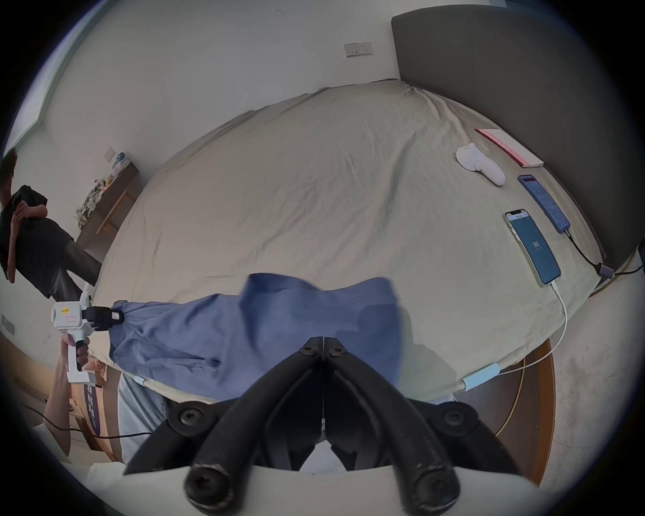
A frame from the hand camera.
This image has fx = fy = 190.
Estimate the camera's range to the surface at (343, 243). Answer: From where the picture was taken, the surface at (343, 243) is about 28.4 cm away.
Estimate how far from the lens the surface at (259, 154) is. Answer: The surface at (259, 154) sits 53.1 cm from the camera.
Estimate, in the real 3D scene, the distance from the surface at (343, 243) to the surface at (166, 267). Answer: Going straight from the surface at (343, 243) to the surface at (166, 267) covers 42.6 cm.
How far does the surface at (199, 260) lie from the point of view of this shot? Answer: From the viewpoint of this photo, the surface at (199, 260) is 34.5 cm away.
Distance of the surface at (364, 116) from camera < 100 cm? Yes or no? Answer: yes
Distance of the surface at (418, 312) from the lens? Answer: The range from the camera to the surface at (418, 312) is 20.7 cm.
